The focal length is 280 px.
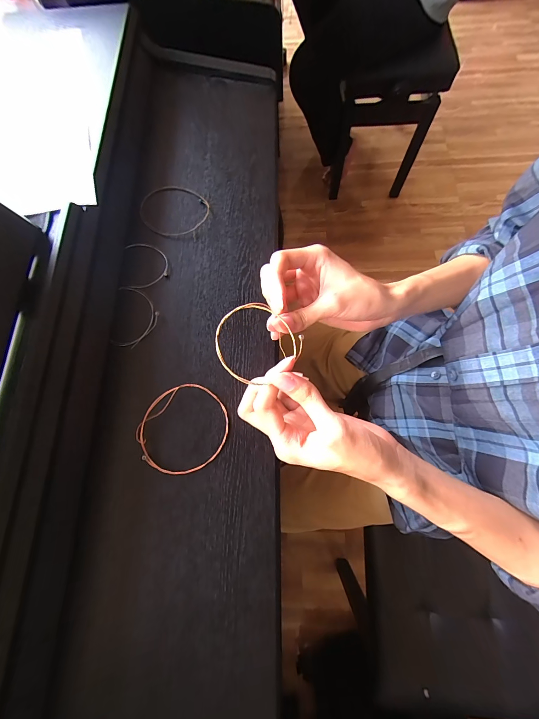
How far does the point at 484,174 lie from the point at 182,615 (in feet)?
5.82

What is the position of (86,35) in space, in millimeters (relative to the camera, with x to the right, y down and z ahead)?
(-260, -460, 395)

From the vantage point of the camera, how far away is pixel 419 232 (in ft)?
3.86

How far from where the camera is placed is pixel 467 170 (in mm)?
1251

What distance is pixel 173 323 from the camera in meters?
0.34

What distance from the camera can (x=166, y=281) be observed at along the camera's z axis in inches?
13.73

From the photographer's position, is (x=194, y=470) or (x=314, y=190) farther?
(x=314, y=190)

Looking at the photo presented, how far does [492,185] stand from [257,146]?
133.2 centimetres

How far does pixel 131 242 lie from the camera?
0.35 m

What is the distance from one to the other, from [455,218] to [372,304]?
1.28 metres

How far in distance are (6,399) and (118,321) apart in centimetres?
12.6

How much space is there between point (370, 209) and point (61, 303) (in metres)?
1.32

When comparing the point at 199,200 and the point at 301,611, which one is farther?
the point at 301,611

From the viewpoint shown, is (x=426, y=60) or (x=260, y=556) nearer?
(x=260, y=556)

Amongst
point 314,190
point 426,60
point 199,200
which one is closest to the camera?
point 199,200

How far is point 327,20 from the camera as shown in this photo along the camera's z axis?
73.6 centimetres

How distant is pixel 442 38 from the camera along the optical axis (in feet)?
2.69

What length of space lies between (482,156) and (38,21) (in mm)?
1636

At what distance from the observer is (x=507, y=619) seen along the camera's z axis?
482 millimetres

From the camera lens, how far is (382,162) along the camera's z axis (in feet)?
4.28

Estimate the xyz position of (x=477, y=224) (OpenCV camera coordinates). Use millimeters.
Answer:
(847, -548, 1129)

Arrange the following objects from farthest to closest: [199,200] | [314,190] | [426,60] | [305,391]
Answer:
[314,190] → [426,60] → [199,200] → [305,391]

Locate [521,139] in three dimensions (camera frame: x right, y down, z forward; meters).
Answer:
(1.159, -1.012, 1.279)
